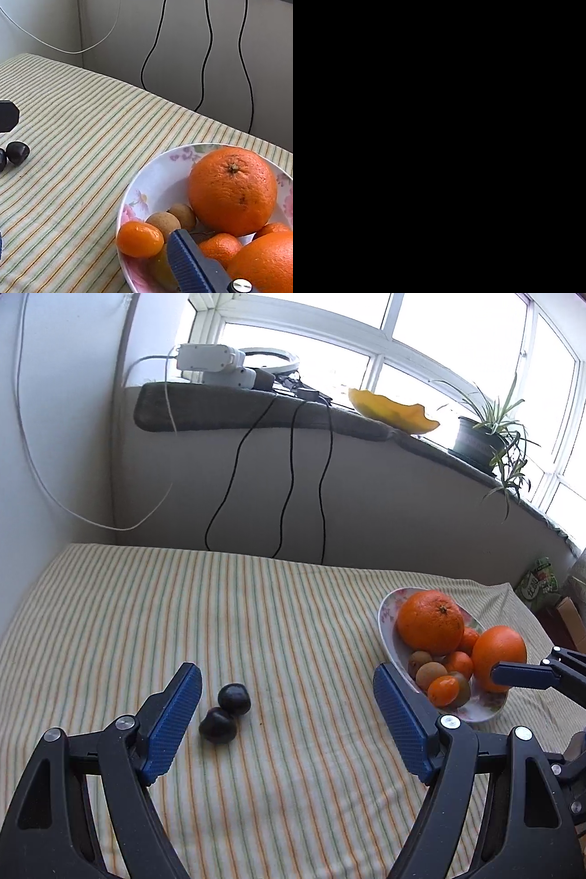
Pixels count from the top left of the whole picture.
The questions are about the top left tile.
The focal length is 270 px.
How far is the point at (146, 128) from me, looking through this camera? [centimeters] 31.2 cm
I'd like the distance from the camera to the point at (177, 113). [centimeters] 33.9 cm
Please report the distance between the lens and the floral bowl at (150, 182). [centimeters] 21.8 cm
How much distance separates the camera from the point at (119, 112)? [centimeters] 32.5 cm
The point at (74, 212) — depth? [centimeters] 22.0 cm
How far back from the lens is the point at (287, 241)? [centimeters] 13.1 cm
